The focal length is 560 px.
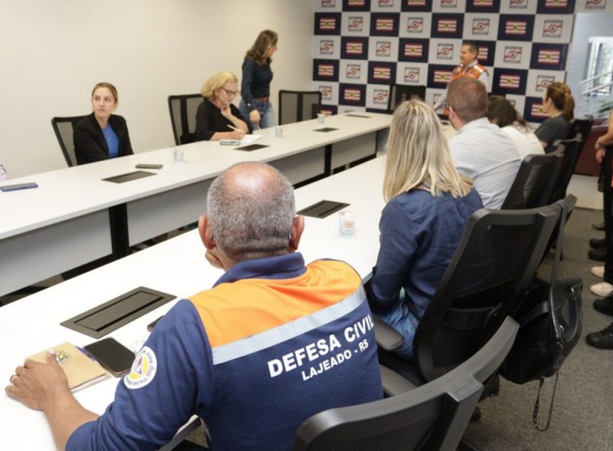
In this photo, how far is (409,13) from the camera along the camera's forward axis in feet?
23.0

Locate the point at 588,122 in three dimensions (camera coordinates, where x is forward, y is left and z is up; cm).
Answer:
(393, -200, 73)

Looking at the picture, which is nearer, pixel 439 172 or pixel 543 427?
pixel 439 172

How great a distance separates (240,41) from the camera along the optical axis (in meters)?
6.50

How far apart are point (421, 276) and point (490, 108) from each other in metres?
2.15

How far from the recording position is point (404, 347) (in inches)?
65.3

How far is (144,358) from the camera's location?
87cm

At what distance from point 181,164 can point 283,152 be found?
0.74 metres

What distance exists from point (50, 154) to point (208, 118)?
55.8 inches

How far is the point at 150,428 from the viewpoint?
87 cm

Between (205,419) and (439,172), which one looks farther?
(439,172)

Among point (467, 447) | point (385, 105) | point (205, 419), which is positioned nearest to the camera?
point (205, 419)

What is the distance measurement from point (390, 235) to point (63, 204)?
5.13ft

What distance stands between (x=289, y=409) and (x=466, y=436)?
55.9 inches

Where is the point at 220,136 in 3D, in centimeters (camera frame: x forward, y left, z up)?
(425, 66, 68)

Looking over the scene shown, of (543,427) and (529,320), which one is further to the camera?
(543,427)

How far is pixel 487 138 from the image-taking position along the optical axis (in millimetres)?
2588

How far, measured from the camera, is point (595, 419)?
220 centimetres

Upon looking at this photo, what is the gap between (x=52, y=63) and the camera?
177 inches

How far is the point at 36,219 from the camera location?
88.7 inches

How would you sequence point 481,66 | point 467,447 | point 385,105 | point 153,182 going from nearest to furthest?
point 467,447
point 153,182
point 481,66
point 385,105

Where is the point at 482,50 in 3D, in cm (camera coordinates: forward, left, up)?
(665, -211, 210)

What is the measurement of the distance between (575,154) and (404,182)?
6.72 feet
